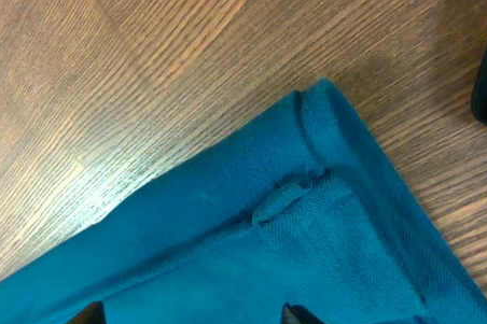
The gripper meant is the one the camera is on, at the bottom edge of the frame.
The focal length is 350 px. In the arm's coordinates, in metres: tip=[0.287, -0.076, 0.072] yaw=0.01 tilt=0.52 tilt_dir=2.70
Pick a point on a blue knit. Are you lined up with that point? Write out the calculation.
Blue knit: at (282, 221)
Spot straight below the gripper: (262, 253)
Offset right in the image ≈ 0.007 m
Offset up in the image ≈ 0.015 m
Image right, in the arm's axes = (cos(yaw), sin(yaw)) = (cos(0.01), sin(0.01)) = (1.000, 0.010)
Image up, in the arm's axes = (-sin(yaw), cos(yaw)) = (-0.010, 1.000)
Move = offset right · image right + offset up · image up = 0.007 · (1.000, 0.010) + 0.015 · (-0.010, 1.000) = (0.007, 0.015) m
New position = tip + move = (0.287, -0.076) + (0.007, 0.015) = (0.294, -0.061) m
Distance to move = √(0.007² + 0.015²) = 0.017 m
Lined up (within 0.02 m)? 0.017 < 0.02, so yes
